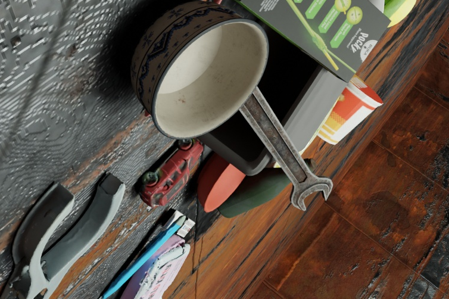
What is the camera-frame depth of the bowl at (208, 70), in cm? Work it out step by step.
Edge pixels: (130, 66), (265, 66)
Actual size across the line of sight ≈ 11.1 cm
Size in the image = 265 - 130 = 135 px
Focal length ≈ 550 px
Distance = focal length * actual size / size in the image = 550 * 11.1 / 135 = 45.2 cm
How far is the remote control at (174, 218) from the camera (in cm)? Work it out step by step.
Edge pixels: (178, 210), (163, 230)
Actual size across the line of sight ≈ 3.6 cm
Size in the image = sqrt((178 - 163)^2 + (230 - 210)^2) = 25 px
Distance = focal length * actual size / size in the image = 550 * 3.6 / 25 = 79.2 cm
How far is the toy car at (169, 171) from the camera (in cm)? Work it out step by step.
Edge pixels: (143, 201), (202, 144)
Actual size across the line of sight ≈ 9.4 cm
Size in the image = sqrt((202 - 143)^2 + (201 - 144)^2) = 82 px
Distance = focal length * actual size / size in the image = 550 * 9.4 / 82 = 63.0 cm
